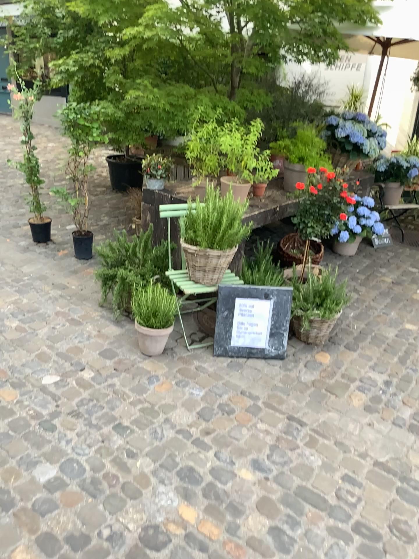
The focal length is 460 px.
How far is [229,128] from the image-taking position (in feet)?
10.4

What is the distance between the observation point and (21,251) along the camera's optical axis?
406cm

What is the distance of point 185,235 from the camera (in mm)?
2750

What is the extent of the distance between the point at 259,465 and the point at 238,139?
192 centimetres

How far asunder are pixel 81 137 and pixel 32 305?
1488mm

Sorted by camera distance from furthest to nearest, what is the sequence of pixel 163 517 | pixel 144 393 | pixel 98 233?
pixel 98 233
pixel 144 393
pixel 163 517

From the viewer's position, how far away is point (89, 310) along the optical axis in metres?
3.13

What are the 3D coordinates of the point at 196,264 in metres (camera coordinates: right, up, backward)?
(-0.07, 0.06, -2.83)

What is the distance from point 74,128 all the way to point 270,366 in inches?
98.6

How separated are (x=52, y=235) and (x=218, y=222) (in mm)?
2448

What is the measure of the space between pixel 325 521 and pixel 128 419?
958 mm

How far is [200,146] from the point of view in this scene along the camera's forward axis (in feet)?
10.4

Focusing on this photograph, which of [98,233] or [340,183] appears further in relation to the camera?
[98,233]

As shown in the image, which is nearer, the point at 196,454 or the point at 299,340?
the point at 196,454

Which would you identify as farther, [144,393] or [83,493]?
[144,393]

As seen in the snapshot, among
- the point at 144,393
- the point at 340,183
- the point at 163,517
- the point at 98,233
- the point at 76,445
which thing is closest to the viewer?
the point at 163,517

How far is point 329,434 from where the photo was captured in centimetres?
225

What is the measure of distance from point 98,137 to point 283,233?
1.82m

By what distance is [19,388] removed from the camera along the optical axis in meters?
2.31

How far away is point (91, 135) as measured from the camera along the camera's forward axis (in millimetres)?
3768

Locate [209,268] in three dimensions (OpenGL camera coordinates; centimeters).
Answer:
(0, 3, -279)

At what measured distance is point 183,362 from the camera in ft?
8.87

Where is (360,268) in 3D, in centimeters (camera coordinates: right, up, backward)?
(141, 4, -433)
